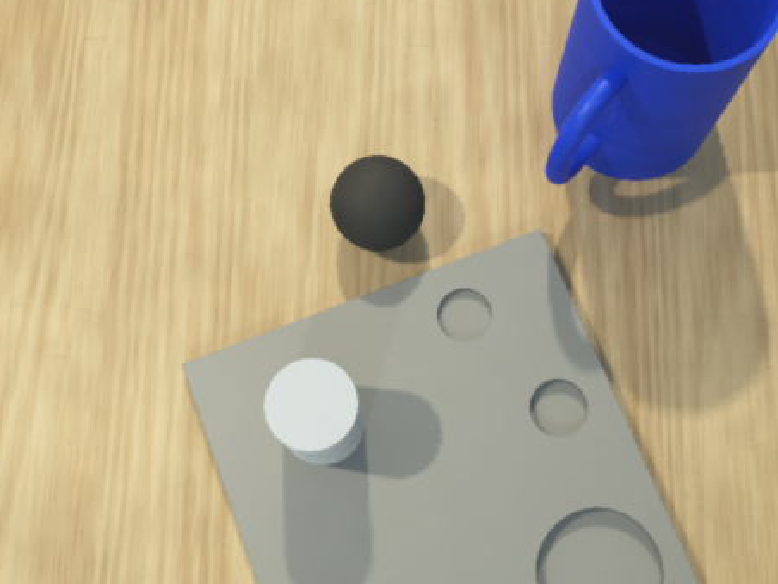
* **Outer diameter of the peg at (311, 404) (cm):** 3.6
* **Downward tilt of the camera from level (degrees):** 74
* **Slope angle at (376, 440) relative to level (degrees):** 0
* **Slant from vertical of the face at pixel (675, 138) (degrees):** 0
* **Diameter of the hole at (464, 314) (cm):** 2.5
